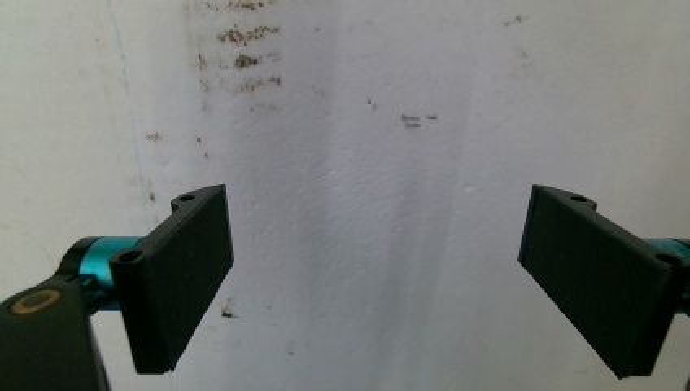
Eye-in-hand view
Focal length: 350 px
<question>How far away does the point at <529, 43> sit from the point where this was shot (cm)? Tell me briefly.</question>
<answer>It's 15.1 centimetres away.</answer>
<question>How far away does the point at <637, 344> sit from the point where this was shot (cm)? Tell me briefly.</question>
<answer>It's 6.7 centimetres away.</answer>
<question>How far away does the point at <472, 191> sit from the point where this was shot (cm)? Tell me briefly.</question>
<answer>It's 16.9 centimetres away.</answer>
<question>How far away does the point at <262, 352> sit from the point where this was shot (cm)? Tell me briefly.</question>
<answer>It's 20.4 centimetres away.</answer>
<question>How far away does the point at <549, 80> sit from the point where this was shot (cm)? Tell me briefly.</question>
<answer>It's 15.4 centimetres away.</answer>
<question>How far away does the point at <223, 23> sit from the point where this was shot (cm)? Tell me briefly.</question>
<answer>It's 15.9 centimetres away.</answer>
<question>How much distance lies between the point at <223, 23> and the point at <549, 80>, point to point (cm)? Tell me briefly.</question>
<answer>That's roughly 14.7 centimetres.</answer>
<question>Taking depth into account, what's the distance between the point at <529, 43> and the point at <262, 352> (cm)? Tell me briefly.</question>
<answer>20.9 centimetres or so.</answer>
